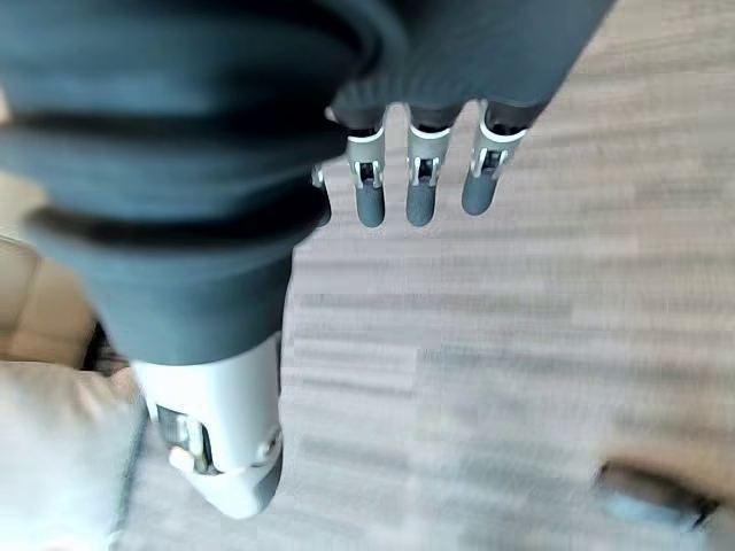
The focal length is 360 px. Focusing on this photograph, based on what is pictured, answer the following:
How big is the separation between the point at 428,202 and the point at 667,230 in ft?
1.883

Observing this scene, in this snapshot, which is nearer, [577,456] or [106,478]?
[577,456]

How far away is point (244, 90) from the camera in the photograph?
0.041 meters

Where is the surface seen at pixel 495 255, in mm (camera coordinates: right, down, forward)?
(252, -67, 636)

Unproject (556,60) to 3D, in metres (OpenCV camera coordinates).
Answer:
(0.046, -0.052, 0.081)

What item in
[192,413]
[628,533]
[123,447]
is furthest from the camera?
[123,447]

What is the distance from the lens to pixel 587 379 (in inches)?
21.15

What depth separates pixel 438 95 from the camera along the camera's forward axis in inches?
3.29

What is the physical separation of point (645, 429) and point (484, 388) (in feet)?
0.695

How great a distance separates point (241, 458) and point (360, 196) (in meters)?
0.129

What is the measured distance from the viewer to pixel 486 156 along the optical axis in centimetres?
15.2

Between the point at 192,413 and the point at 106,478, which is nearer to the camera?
the point at 192,413

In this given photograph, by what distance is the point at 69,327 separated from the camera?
888 mm

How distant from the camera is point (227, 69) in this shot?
1.52 inches

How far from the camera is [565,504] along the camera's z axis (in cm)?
50.6

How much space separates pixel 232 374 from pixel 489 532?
2.004 ft

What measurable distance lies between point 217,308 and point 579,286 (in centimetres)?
64.4

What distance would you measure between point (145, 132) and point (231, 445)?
0.226ft

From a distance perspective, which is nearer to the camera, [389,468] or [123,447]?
[389,468]

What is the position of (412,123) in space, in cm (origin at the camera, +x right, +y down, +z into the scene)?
(2.3, -6.4, 13.7)

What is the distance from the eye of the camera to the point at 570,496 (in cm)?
50.6

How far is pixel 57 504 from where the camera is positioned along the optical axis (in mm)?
692

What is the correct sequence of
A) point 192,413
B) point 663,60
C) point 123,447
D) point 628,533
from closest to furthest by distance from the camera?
1. point 192,413
2. point 628,533
3. point 663,60
4. point 123,447
